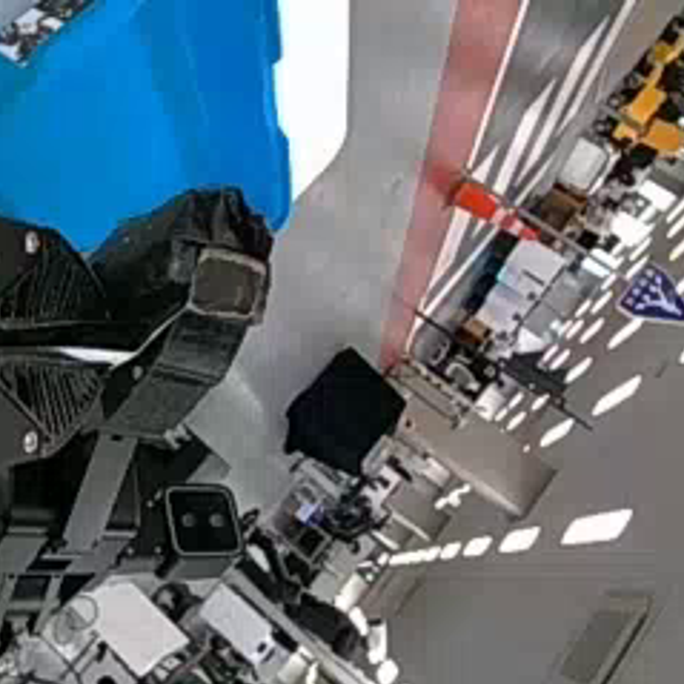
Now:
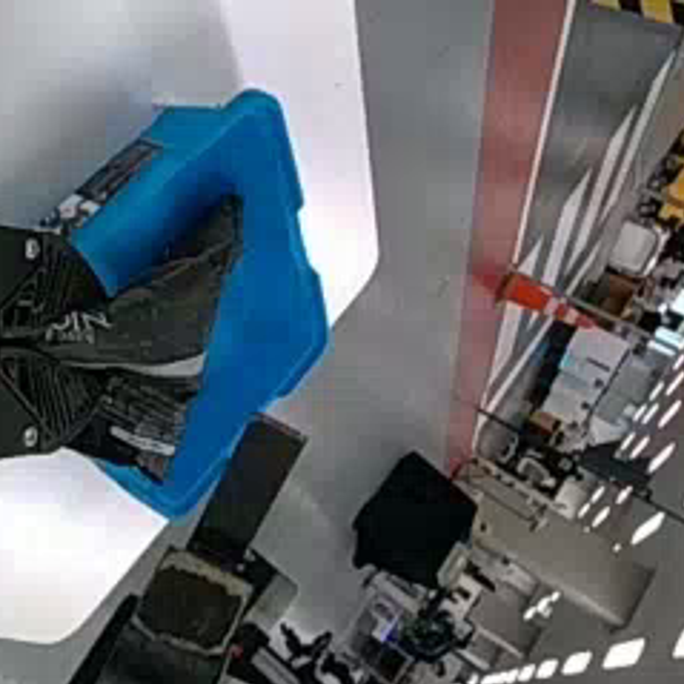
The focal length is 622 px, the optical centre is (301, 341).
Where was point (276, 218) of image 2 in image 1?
[252, 65]
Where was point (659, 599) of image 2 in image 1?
[557, 494]
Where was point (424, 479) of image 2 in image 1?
[359, 374]
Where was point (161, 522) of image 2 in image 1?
hidden
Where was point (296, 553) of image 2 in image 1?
[230, 436]
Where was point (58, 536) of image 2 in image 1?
hidden
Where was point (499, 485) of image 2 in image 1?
[427, 385]
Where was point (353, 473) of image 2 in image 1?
[290, 364]
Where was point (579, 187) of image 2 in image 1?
[541, 97]
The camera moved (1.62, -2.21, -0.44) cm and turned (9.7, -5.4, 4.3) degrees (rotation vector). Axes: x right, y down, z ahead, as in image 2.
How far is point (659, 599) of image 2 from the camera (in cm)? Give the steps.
In image 1: (557, 494)
Lens distortion: small
Corrected for the turn = (557, 494) rotated by (-9.7, 5.4, -4.3) degrees = (662, 597)
Parallax in x = 662 - 659 = 3 px, too small to triangulate
Depth by eye: about 573.8 cm
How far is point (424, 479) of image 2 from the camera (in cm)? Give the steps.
In image 1: (359, 374)
Lens distortion: small
Corrected for the turn = (359, 374) rotated by (-9.7, 5.4, -4.3) degrees = (427, 476)
Parallax in x = 427 - 424 = 3 px, too small to triangulate
Depth by eye: about 483.2 cm
